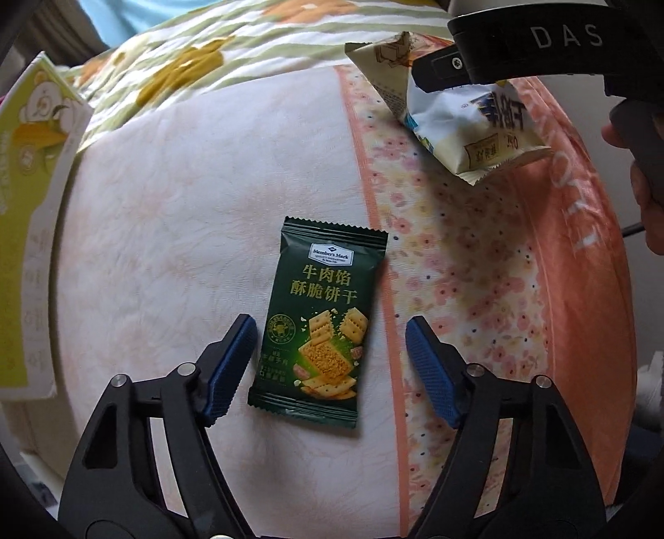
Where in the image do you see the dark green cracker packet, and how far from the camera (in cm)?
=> (324, 324), 12 centimetres
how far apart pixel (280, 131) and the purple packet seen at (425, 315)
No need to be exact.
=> I can't see the purple packet here.
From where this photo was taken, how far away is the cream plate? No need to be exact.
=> I can't spot any cream plate.
